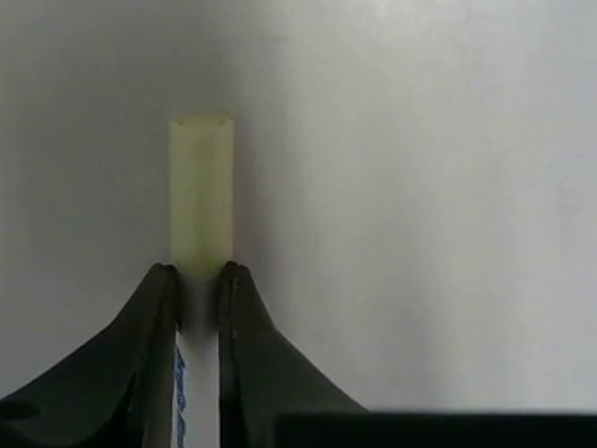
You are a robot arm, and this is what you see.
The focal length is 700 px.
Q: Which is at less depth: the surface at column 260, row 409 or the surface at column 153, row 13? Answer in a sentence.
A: For the surface at column 260, row 409 versus the surface at column 153, row 13, closer to the camera is the surface at column 260, row 409.
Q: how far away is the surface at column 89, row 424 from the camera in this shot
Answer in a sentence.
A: The surface at column 89, row 424 appears at a camera distance of 7 cm.
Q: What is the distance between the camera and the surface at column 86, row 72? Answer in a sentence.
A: From where the picture was taken, the surface at column 86, row 72 is about 13 cm away.
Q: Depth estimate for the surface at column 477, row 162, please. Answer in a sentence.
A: The distance between the lens and the surface at column 477, row 162 is 14 cm.
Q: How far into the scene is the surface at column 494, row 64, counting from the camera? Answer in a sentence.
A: The surface at column 494, row 64 has a depth from the camera of 14 cm.
